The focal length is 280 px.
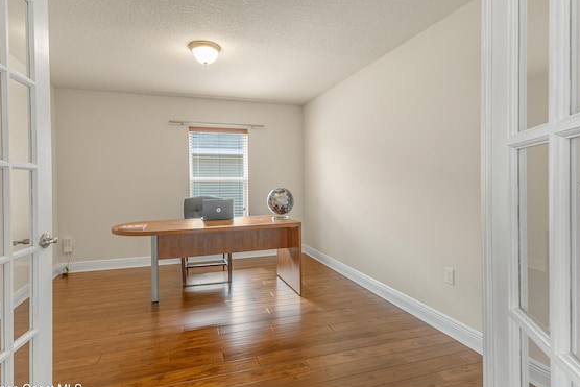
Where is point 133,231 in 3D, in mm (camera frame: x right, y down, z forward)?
(-1364, 322, 2397)

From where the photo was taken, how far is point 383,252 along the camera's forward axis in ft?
9.57

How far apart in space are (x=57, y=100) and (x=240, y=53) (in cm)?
262

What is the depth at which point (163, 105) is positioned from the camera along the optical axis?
3908 millimetres

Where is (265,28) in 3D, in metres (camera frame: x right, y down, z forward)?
(-0.21, -1.35, 2.27)

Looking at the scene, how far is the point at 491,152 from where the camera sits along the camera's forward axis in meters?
0.89

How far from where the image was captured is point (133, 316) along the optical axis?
2.44 m

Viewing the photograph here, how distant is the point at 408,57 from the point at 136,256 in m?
4.01

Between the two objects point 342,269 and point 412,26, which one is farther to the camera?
point 342,269

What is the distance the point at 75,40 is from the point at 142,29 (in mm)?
670

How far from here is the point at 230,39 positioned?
7.93ft

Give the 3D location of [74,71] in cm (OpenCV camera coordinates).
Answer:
(-239, -136, 299)

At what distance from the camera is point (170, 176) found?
4.01m

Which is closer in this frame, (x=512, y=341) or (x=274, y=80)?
(x=512, y=341)

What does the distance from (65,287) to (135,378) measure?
214cm

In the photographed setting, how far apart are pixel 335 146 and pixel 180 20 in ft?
7.50

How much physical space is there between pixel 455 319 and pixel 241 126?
3482mm

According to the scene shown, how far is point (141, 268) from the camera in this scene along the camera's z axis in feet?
12.4

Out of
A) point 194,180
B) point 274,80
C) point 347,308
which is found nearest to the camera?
point 347,308

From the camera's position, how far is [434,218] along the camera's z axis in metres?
2.35

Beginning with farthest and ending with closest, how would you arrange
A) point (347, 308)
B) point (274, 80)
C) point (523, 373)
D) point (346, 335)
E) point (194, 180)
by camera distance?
point (194, 180)
point (274, 80)
point (347, 308)
point (346, 335)
point (523, 373)

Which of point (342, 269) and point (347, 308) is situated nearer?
point (347, 308)

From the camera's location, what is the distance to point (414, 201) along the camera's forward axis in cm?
252
